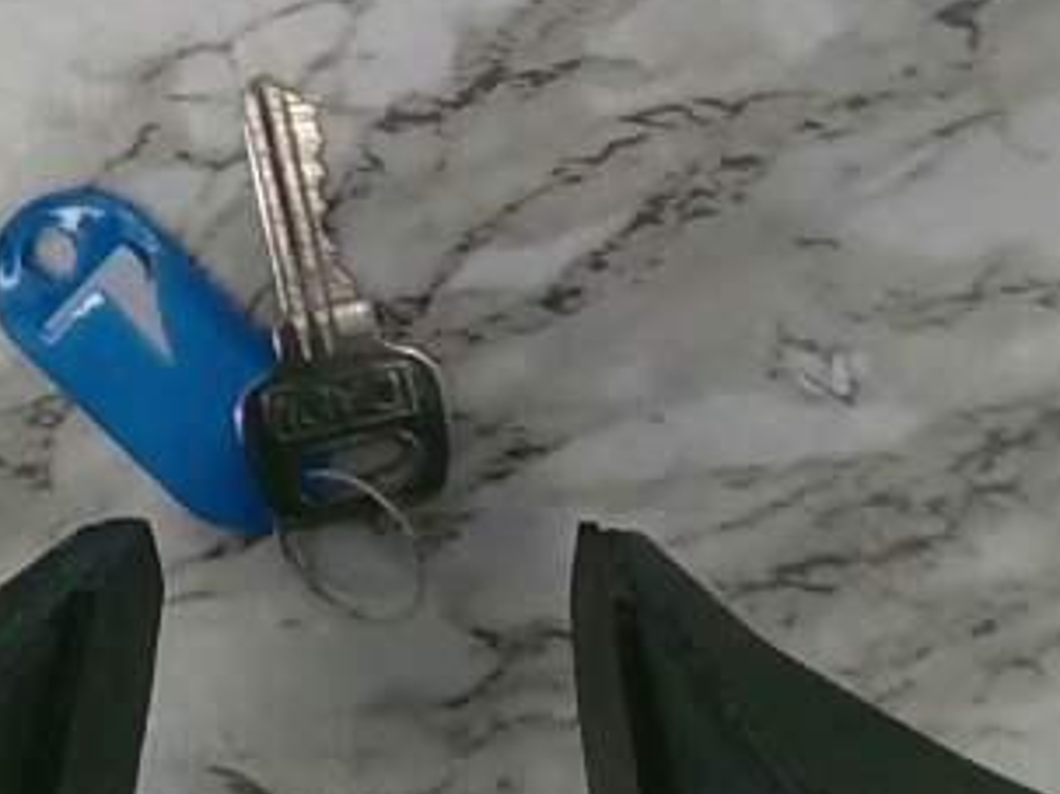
<question>Along the image's horizontal, which way should someone push the glossy blue oval plastic tag located at (113, 313) to move it toward the silver metal key located at (355, 400), right or left?</question>
<answer>right</answer>
<question>Scanning the photo from the right edge inward, does the glossy blue oval plastic tag located at (113, 313) show up earlier than the silver metal key located at (355, 400)?</question>
<answer>no</answer>
